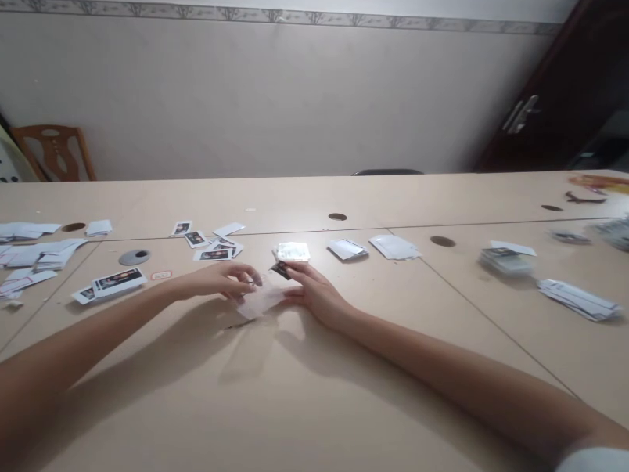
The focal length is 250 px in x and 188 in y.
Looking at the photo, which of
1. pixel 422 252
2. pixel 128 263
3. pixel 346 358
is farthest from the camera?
pixel 422 252

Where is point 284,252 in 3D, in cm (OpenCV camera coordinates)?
(-6.8, 4.7, 54.5)

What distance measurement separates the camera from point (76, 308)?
368mm

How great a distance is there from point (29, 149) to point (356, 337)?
2.611m

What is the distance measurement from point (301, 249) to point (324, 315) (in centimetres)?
22.1

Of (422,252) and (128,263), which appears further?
(422,252)

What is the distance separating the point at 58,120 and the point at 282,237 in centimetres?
204.8

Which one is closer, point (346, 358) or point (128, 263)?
point (346, 358)

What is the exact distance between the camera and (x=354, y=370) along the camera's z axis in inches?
13.37

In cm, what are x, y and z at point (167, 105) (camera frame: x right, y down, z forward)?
(-104.2, -123.8, 153.2)

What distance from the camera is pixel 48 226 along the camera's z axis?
532mm

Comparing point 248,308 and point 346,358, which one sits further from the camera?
point 248,308

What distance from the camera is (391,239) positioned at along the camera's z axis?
2.142 ft

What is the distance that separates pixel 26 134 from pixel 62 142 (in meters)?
0.260

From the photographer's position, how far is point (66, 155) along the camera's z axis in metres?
1.489

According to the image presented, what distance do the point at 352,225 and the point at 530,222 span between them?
542mm

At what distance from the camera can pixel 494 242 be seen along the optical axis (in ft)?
2.321

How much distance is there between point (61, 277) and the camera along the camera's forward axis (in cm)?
41.1

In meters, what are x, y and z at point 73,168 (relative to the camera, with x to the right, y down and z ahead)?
(-1.835, -0.673, 1.559)

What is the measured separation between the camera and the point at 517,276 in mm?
582

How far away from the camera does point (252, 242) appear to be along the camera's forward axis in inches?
23.06

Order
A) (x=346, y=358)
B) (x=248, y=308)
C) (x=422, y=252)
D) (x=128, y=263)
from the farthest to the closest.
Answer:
(x=422, y=252) → (x=128, y=263) → (x=248, y=308) → (x=346, y=358)

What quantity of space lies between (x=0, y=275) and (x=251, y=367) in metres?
0.541
